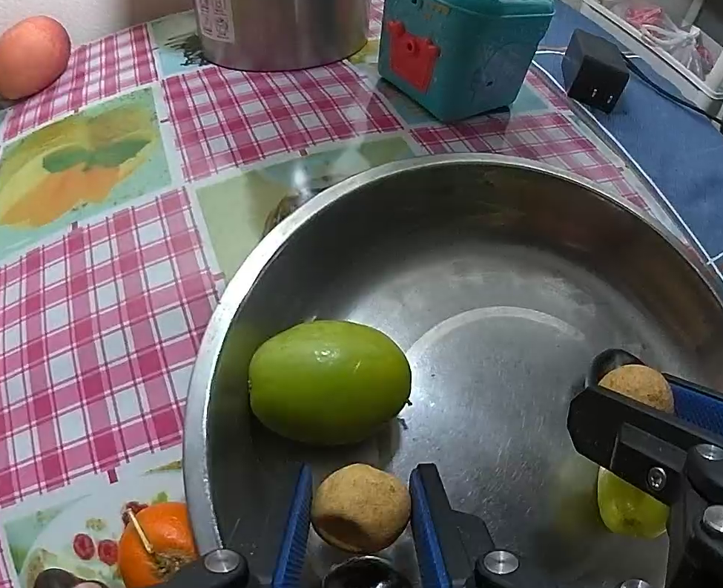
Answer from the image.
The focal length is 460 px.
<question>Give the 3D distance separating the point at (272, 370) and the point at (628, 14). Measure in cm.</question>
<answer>I get 62 cm.</answer>
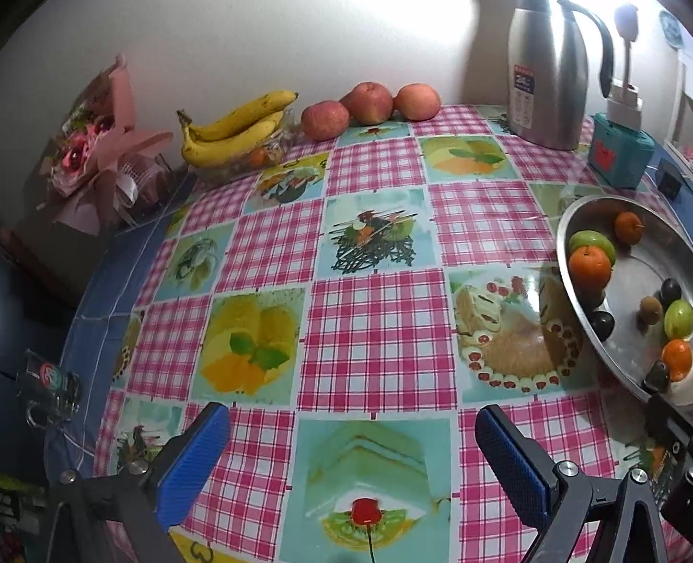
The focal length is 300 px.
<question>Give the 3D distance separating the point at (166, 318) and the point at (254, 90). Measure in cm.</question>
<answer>I get 43 cm.</answer>
